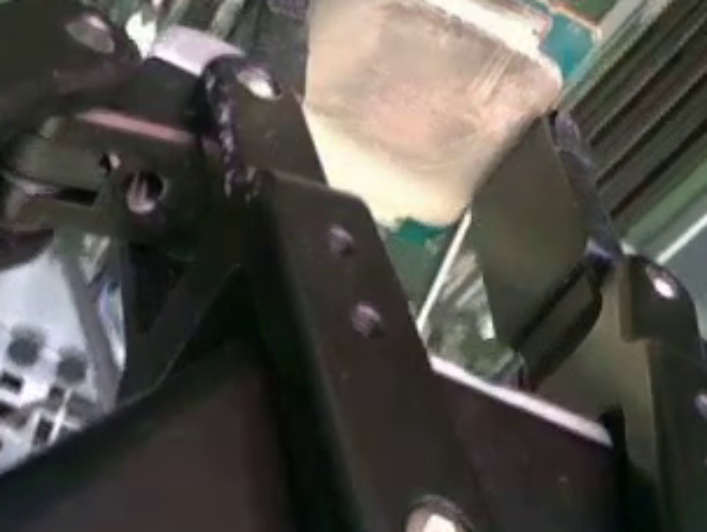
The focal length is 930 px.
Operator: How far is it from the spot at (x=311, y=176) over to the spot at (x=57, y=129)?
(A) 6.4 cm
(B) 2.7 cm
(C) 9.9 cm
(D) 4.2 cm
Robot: B
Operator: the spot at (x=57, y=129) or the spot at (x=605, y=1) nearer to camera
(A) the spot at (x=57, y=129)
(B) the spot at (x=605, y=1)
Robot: A
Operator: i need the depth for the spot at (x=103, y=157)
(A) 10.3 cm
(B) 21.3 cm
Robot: A
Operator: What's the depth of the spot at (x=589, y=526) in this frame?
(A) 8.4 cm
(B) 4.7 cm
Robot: A
